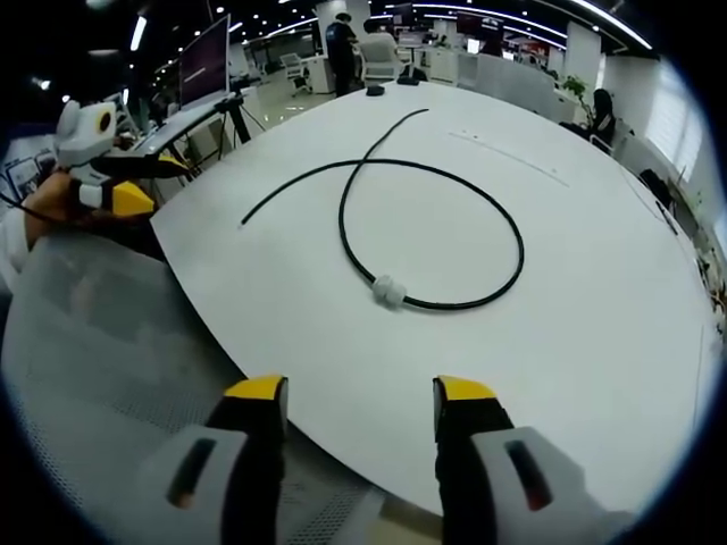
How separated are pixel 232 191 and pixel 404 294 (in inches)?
14.77

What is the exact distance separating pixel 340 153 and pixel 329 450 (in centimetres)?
45.3

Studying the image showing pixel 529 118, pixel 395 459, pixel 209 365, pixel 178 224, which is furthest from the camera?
pixel 529 118

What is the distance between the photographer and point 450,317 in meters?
0.22

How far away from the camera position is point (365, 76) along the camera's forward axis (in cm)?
211.3

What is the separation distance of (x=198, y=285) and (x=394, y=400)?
0.28 m

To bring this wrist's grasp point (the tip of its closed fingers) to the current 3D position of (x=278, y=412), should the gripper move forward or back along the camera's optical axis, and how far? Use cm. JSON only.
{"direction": "back", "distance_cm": 4.4}

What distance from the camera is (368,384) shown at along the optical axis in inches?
7.52

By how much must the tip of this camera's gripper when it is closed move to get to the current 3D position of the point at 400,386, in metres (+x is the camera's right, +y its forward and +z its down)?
(0.027, 0.062, 0.035)

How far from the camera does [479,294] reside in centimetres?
22.9

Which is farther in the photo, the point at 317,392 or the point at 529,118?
the point at 529,118

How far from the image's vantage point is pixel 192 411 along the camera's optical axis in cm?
14.9

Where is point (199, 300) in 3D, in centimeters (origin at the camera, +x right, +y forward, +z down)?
(-21.2, 25.5, 3.5)

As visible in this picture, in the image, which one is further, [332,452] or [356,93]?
[356,93]

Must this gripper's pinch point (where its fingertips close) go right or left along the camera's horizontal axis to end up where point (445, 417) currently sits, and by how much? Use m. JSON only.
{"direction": "right", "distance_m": 0.027}

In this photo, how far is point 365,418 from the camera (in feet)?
0.57

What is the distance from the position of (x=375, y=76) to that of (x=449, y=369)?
3.00 meters

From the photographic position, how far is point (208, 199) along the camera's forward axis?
1.263ft

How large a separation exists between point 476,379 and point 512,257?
156mm

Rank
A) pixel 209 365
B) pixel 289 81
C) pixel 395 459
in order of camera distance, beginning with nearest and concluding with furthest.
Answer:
pixel 395 459 → pixel 209 365 → pixel 289 81

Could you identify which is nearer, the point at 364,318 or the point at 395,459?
the point at 395,459

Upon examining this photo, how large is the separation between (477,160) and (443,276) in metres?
0.28

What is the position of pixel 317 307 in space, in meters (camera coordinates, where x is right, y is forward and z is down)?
(-0.047, 0.238, 0.034)

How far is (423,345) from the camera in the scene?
8.12 inches

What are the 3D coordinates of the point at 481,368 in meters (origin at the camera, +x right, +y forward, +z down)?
(0.106, 0.187, 0.086)

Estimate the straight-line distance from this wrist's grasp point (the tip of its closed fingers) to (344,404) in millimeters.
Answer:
78

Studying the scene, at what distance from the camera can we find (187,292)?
263mm
